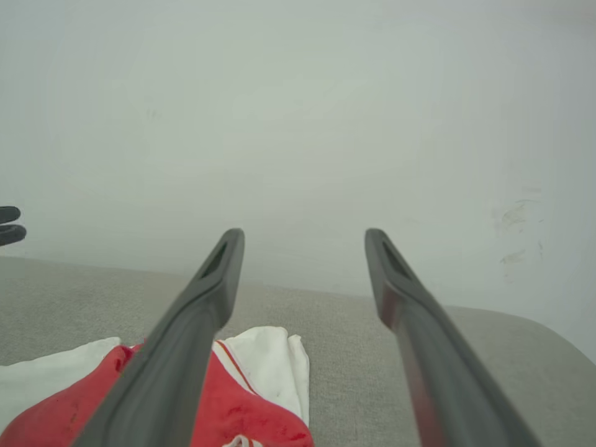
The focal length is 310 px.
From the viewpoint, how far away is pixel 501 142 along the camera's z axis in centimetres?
55.2

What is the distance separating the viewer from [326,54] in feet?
1.81

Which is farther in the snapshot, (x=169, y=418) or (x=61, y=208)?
(x=61, y=208)

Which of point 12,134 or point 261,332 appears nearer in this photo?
point 261,332

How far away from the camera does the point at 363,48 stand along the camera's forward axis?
1.773 feet

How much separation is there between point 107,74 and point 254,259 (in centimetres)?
49.2

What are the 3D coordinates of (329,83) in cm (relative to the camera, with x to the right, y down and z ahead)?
(6.0, -26.4, 56.3)

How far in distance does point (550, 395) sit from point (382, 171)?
1.378 feet

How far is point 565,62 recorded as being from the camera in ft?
1.64

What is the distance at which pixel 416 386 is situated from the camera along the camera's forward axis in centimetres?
6.8

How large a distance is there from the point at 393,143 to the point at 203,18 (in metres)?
0.43

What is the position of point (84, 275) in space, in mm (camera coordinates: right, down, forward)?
(-348, 85, 489)

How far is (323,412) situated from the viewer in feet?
0.88

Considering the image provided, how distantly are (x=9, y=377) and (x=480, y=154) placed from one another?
2.426 ft

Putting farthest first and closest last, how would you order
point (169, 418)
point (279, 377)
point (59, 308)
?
point (59, 308)
point (279, 377)
point (169, 418)

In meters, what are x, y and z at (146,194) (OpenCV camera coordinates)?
(-0.336, -0.066, 0.671)

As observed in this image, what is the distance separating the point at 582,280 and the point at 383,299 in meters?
0.78

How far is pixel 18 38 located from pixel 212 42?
0.44 m

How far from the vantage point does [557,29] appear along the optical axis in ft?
1.60

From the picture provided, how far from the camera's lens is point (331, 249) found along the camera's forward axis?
2.146 feet

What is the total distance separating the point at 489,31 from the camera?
1.661 ft

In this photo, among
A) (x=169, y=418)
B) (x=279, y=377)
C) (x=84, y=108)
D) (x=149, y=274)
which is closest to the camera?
(x=169, y=418)

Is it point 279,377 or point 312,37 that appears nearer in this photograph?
point 279,377
